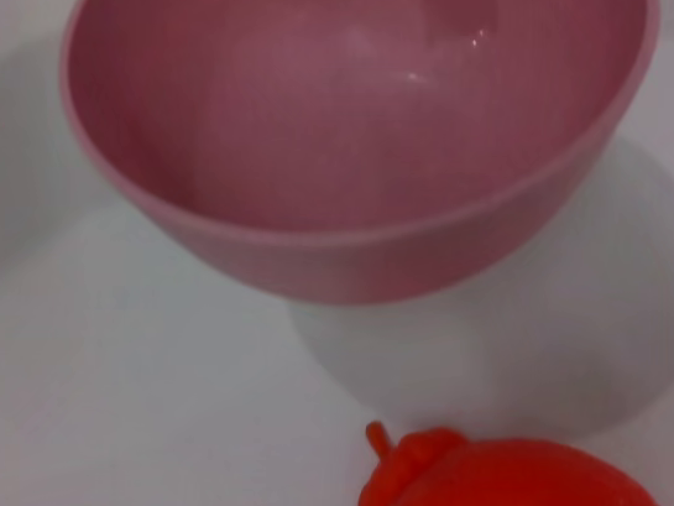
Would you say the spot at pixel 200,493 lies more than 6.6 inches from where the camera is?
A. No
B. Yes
B.
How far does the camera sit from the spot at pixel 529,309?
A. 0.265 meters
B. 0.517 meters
A.
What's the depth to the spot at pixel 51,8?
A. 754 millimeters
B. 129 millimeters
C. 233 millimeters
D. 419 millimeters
D.
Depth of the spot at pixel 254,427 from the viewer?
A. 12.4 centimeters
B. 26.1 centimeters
B.
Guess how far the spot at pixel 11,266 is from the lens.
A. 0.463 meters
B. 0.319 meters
B.
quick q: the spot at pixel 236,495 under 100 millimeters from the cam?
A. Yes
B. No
B.
